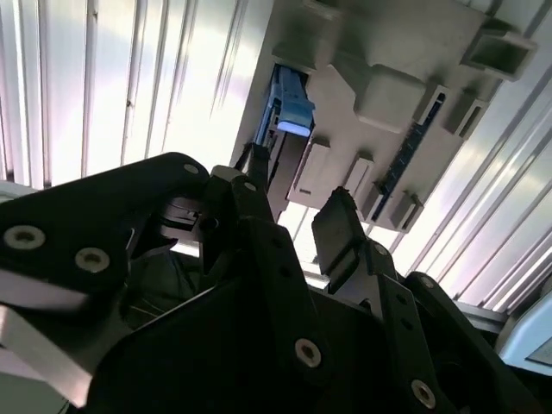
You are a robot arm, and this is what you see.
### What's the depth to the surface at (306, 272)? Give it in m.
0.429

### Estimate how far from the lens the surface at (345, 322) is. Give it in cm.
8.5

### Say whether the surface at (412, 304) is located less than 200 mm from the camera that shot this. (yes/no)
yes

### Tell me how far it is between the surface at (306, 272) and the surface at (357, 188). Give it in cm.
13.6

